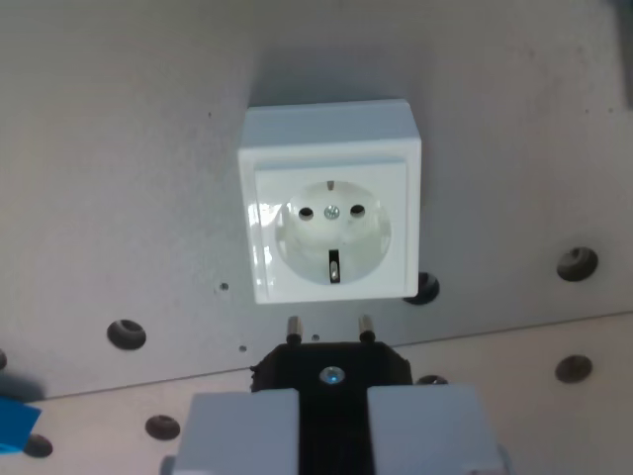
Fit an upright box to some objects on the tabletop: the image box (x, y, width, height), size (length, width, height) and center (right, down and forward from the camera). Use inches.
- white power socket: [238, 100, 183, 204], [2.4, 2.3, 2.0], [0.2, -0.6, 8.9] in

